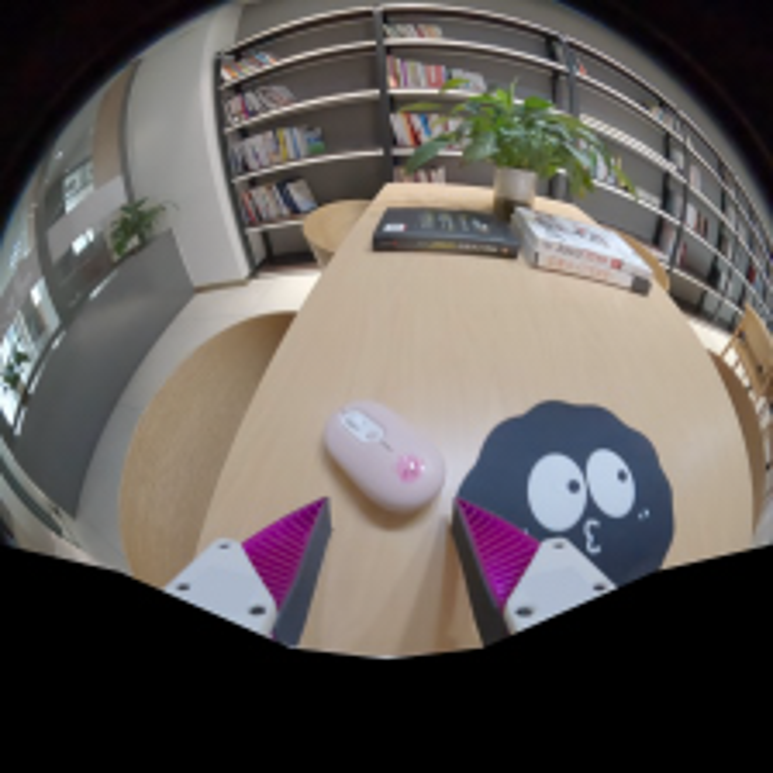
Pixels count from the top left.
Would you say the mouse seen at x=398, y=467 is wider than 12 cm?
A) Yes
B) No
B
which is deeper the mouse seen at x=398, y=467 or the potted plant seen at x=519, y=153
A) the mouse
B) the potted plant
B
